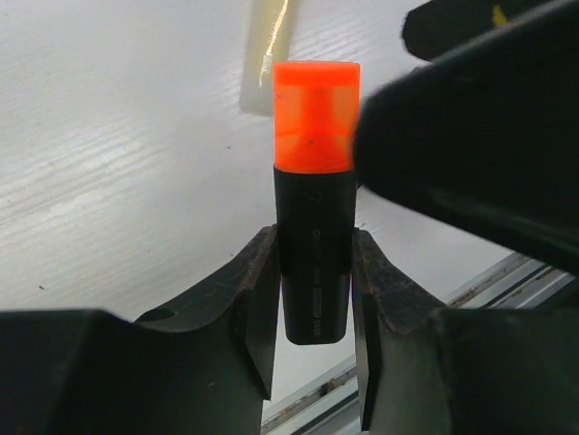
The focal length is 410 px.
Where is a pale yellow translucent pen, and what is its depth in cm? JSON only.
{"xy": [277, 22], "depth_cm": 25.1}
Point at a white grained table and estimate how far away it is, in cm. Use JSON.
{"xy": [103, 145], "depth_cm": 22.5}
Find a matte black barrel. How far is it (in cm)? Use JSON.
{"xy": [315, 210], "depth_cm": 13.2}
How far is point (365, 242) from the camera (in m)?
0.126
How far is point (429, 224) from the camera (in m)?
0.289
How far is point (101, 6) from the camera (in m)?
0.222
